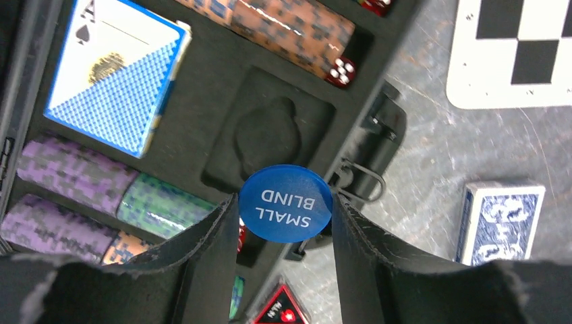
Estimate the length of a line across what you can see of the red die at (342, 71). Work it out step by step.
Real size ~ 1.9 cm
Endpoints: (335, 85), (349, 60)
Size in pixels = sqrt((349 - 335)**2 + (85 - 60)**2) = 29 px
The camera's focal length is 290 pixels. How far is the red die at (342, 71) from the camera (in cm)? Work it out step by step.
Depth = focal length * real size / size in pixels = 290 * 1.9 / 29 = 19.0 cm
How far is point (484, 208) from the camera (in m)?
0.266
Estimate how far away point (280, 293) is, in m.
0.296
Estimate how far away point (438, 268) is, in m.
0.055
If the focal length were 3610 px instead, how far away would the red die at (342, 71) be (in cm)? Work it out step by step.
Depth = focal length * real size / size in pixels = 3610 * 1.9 / 29 = 236.5 cm
